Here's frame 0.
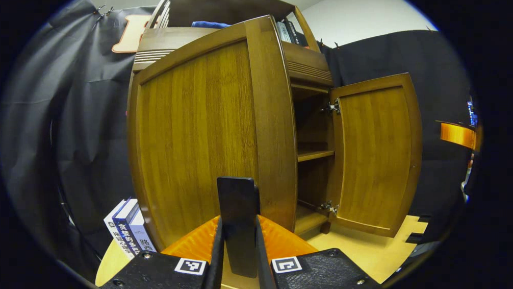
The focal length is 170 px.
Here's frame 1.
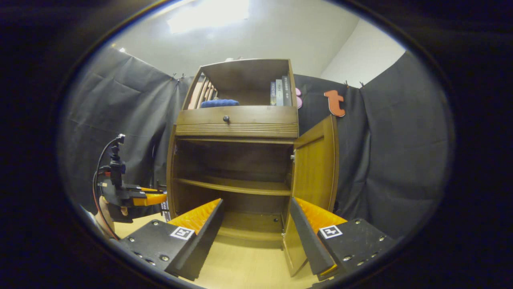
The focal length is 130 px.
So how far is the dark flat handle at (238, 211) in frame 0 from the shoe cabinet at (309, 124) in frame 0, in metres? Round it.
0.53m
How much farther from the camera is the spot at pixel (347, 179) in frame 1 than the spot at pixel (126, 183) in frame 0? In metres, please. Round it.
0.25m
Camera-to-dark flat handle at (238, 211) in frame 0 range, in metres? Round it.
0.12m
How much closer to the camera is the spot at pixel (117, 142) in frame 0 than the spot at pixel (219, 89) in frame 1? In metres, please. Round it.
0.47m
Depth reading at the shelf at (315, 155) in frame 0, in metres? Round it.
0.46m
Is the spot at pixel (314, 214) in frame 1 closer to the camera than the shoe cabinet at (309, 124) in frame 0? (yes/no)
yes
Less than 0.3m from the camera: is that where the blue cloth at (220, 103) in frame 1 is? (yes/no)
no
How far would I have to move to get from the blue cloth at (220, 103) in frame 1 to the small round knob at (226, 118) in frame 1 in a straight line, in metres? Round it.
0.13m
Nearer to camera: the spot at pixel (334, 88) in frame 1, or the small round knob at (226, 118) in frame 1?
the small round knob at (226, 118) in frame 1
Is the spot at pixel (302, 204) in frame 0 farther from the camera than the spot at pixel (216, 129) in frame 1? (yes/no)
yes
